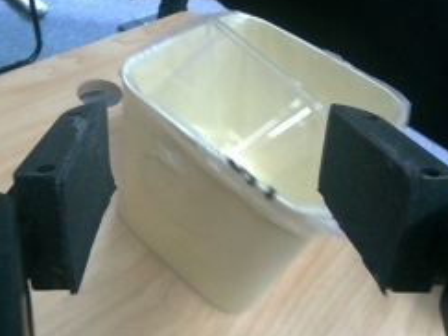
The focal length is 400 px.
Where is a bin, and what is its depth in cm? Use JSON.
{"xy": [187, 222], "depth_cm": 26.2}
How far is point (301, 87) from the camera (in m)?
0.33
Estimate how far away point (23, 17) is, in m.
1.56
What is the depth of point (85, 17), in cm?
165.0
